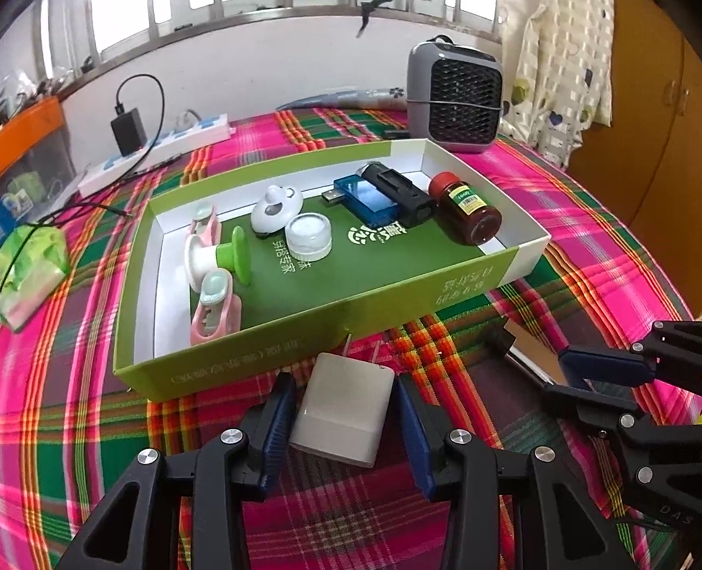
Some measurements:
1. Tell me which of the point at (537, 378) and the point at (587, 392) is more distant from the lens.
point at (537, 378)
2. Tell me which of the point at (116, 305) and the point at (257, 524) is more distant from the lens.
point at (116, 305)
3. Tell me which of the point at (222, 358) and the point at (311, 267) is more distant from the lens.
point at (311, 267)
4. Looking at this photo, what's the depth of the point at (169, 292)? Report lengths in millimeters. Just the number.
156
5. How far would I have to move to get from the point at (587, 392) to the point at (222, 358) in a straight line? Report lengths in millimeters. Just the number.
159
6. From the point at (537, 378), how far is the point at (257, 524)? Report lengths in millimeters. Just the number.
142
